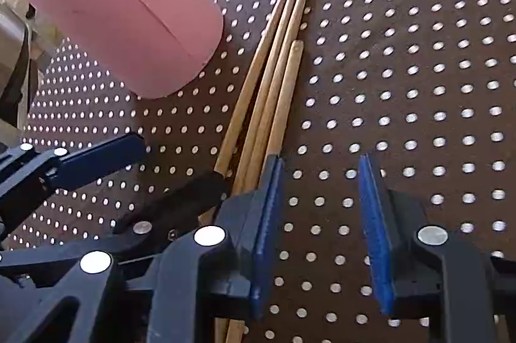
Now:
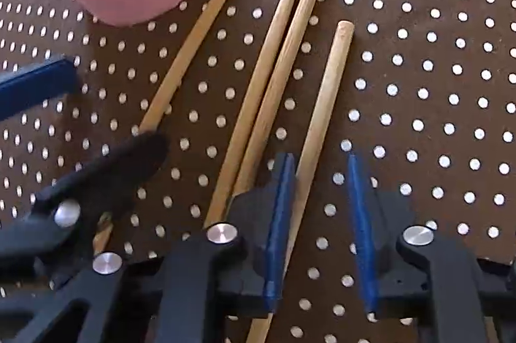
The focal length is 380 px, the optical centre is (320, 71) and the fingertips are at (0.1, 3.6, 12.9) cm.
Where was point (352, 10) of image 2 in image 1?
[323, 48]
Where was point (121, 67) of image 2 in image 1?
[160, 127]
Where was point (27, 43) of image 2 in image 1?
[89, 125]
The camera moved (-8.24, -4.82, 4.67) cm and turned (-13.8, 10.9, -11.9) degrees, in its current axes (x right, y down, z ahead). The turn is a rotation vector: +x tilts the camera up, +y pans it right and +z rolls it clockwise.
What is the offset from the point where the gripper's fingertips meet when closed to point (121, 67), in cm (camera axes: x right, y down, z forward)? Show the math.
In image 1: (160, 127)
Lens distortion: too large to triangulate
Estimated depth ≈ 14.1 cm
Right of the camera ≈ -8.2 cm
Down from the camera ≈ -0.2 cm
Offset = (right, down, depth) − fingertips = (-8.2, -0.2, 14.1) − (0.1, 3.6, 12.9) = (-8.3, -3.8, 1.2) cm
Between the fingers? no
